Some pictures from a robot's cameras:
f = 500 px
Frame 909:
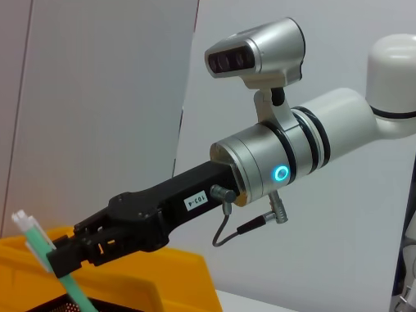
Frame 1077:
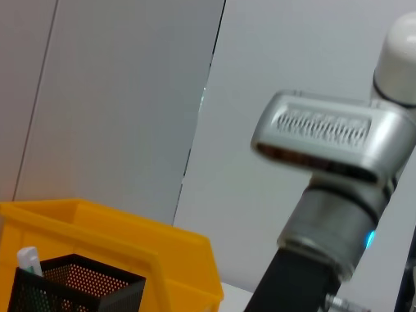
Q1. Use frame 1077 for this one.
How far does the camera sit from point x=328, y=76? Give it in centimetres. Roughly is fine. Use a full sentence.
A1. The distance from the camera to point x=328, y=76 is 84 centimeters.

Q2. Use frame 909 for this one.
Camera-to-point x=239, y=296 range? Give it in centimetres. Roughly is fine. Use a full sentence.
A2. The range from the camera to point x=239, y=296 is 83 centimeters.

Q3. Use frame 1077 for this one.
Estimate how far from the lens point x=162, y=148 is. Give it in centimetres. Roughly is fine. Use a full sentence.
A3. The z-distance from the camera to point x=162, y=148 is 82 centimeters.

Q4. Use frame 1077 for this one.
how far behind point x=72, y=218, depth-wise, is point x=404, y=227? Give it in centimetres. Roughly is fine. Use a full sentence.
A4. Point x=404, y=227 is more remote from the camera than point x=72, y=218 by 17 centimeters.

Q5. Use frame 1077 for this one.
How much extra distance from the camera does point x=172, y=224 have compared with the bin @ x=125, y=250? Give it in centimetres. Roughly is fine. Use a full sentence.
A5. Measured from the camera, point x=172, y=224 sits behind the bin @ x=125, y=250 by 45 centimeters.

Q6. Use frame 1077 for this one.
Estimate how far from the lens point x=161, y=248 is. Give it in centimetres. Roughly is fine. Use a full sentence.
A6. Along the camera's viewing axis, point x=161, y=248 is 58 centimeters out.

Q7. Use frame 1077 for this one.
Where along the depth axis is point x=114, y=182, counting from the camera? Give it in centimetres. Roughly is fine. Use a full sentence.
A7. Measured from the camera, point x=114, y=182 is 71 centimeters away.

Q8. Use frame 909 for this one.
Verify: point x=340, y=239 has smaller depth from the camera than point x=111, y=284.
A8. Nope

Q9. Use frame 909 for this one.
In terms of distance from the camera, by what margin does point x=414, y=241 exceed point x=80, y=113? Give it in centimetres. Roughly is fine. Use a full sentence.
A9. Point x=414, y=241 is more remote from the camera than point x=80, y=113 by 188 centimeters.

